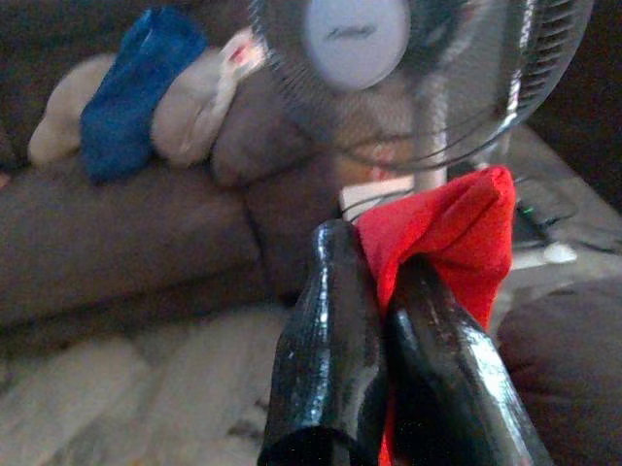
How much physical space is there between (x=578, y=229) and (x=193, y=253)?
102.7 cm

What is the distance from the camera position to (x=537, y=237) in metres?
0.649

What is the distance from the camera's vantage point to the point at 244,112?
83.4 centimetres

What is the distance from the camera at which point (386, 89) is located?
0.429 m

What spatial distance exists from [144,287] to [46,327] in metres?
0.301

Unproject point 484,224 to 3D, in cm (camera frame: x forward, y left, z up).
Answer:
(7.0, -3.2, 0.0)

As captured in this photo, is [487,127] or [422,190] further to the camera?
[422,190]

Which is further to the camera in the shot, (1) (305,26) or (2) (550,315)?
(1) (305,26)

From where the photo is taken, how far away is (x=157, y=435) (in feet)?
2.874

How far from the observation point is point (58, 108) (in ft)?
3.393

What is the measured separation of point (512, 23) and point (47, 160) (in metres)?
1.180

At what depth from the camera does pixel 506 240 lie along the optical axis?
7.4 cm

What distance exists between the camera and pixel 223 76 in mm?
884

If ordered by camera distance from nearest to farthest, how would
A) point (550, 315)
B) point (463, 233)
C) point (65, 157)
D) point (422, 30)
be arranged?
point (463, 233) → point (550, 315) → point (422, 30) → point (65, 157)

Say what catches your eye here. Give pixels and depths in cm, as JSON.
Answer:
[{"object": "red pillow", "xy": [456, 228], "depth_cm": 7.2}]

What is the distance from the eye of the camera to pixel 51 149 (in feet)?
3.586

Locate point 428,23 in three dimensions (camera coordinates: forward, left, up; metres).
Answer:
(0.395, -0.121, 0.205)

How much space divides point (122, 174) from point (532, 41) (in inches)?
32.75
